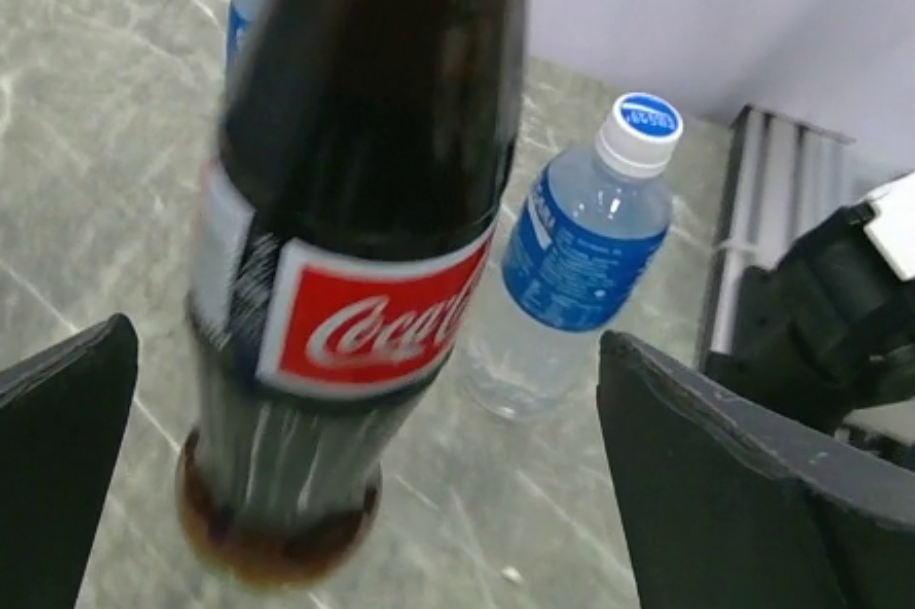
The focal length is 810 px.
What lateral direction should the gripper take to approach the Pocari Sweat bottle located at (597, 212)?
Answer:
Right
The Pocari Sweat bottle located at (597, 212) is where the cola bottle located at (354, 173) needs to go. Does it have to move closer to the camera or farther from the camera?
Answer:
Farther
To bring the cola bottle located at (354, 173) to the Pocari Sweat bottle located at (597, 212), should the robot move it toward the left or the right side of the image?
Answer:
Right
